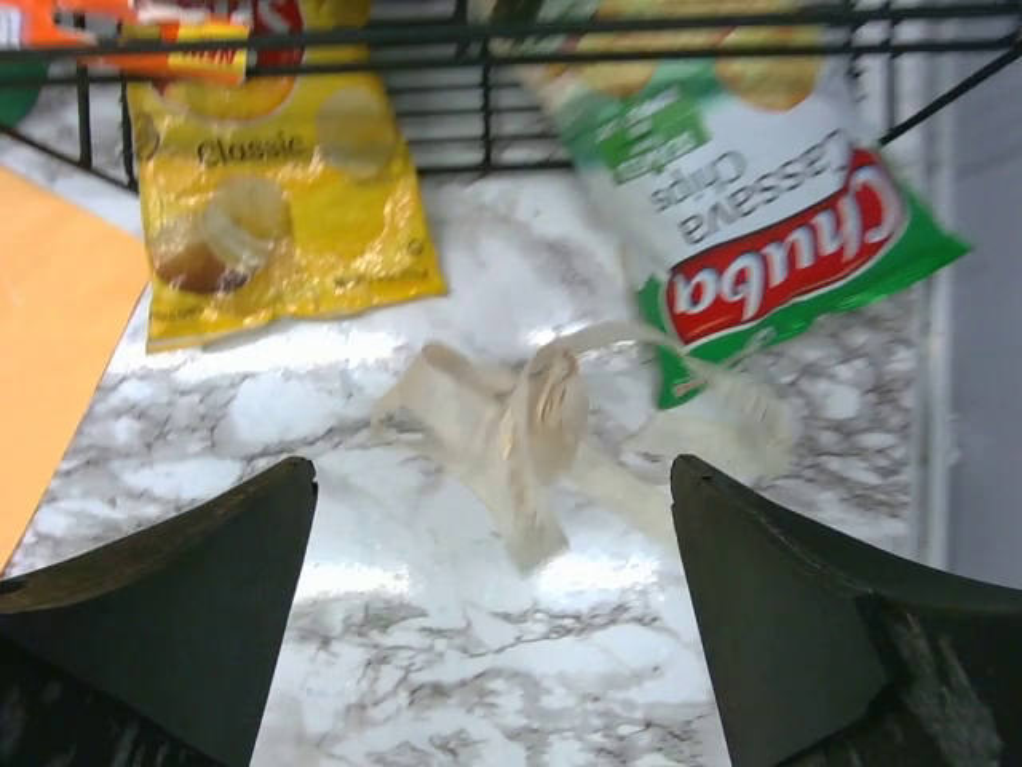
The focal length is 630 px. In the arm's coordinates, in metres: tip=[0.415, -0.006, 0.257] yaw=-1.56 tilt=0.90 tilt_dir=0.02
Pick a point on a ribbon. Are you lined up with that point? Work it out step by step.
Ribbon: at (505, 430)
Spot straight below the gripper: (511, 431)
Error right in the picture ≈ -0.003 m
Error up in the picture ≈ 0.001 m
Picture right, in the arm's axes = (cos(yaw), sin(yaw)) = (cos(-1.56), sin(-1.56)) = (0.011, -1.000)
Picture up, in the arm's axes = (-sin(yaw), cos(yaw)) = (1.000, 0.011)
Move = error right × picture right + error up × picture up = -0.003 × (0.011, -1.000) + 0.001 × (1.000, 0.011) = (0.001, 0.003) m
Target = tip + move = (0.415, -0.006) + (0.001, 0.003) = (0.416, -0.003) m
Distance to move = √(0.001² + 0.003²) = 0.003 m
Lined up (within 0.02 m)? 0.003 < 0.02, so yes
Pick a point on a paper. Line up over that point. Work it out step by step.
Paper: at (72, 270)
Spot straight below the gripper: (511, 431)
Error right in the picture ≈ -0.269 m
Error up in the picture ≈ 0.103 m
Picture right, in the arm's axes = (cos(yaw), sin(yaw)) = (cos(-1.56), sin(-1.56)) = (0.011, -1.000)
Picture up, in the arm's axes = (-sin(yaw), cos(yaw)) = (1.000, 0.011)
Move = error right × picture right + error up × picture up = -0.269 × (0.011, -1.000) + 0.103 × (1.000, 0.011) = (0.100, 0.270) m
Target = tip + move = (0.415, -0.006) + (0.100, 0.270) = (0.515, 0.264) m
Distance to move = √(0.100² + 0.270²) = 0.288 m
Lined up before moving (within 0.02 m)? 0.288 ≥ 0.02, so no
